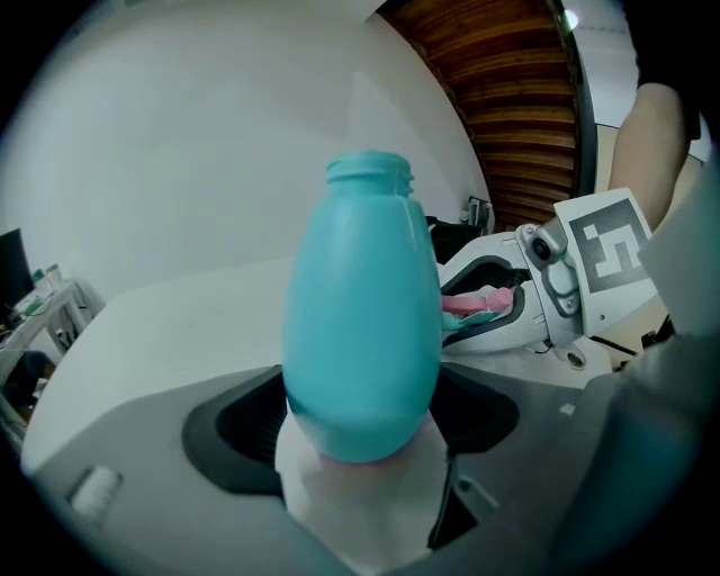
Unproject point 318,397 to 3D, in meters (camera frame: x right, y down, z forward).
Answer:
(-0.018, 0.049, 0.065)

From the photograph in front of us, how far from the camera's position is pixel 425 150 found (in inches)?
46.20

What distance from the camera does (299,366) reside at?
66 millimetres

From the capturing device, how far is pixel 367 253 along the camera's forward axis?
2.44 inches

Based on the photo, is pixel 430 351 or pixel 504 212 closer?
pixel 430 351

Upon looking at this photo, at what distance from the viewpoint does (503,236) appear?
0.128 m

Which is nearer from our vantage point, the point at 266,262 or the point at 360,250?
the point at 360,250

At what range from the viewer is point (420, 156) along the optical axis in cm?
117.5

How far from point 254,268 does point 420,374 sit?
0.393 metres

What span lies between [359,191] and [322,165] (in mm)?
1078

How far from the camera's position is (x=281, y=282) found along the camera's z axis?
0.300 metres

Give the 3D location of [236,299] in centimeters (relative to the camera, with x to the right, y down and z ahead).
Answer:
(-20.1, 2.4, 23.9)

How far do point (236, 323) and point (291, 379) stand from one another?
194 mm

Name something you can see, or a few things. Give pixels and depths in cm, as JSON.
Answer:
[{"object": "teal spray bottle", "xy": [361, 327], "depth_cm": 6.3}]

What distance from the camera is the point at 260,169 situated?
72.6 centimetres

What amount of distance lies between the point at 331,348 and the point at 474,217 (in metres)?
2.178

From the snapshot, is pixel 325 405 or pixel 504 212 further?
pixel 504 212

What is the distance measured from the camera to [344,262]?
2.46 inches
